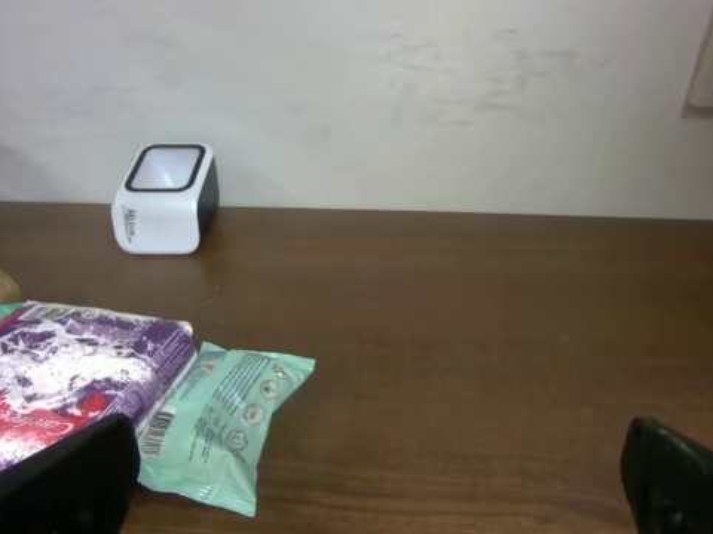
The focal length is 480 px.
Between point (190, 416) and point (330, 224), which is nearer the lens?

Point (190, 416) is in front.

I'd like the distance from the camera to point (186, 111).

Depth: 58.5 centimetres.

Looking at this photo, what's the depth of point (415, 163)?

Approximately 59.1 centimetres.

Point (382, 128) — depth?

Maybe 57.3 centimetres.

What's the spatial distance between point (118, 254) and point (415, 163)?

My estimate is 35.6 centimetres.

